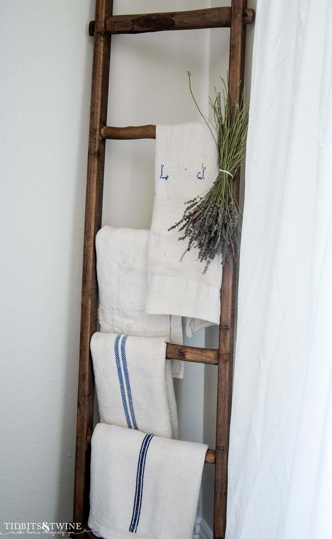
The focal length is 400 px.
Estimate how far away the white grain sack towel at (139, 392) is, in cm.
102.5
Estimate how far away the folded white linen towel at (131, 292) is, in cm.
105.0
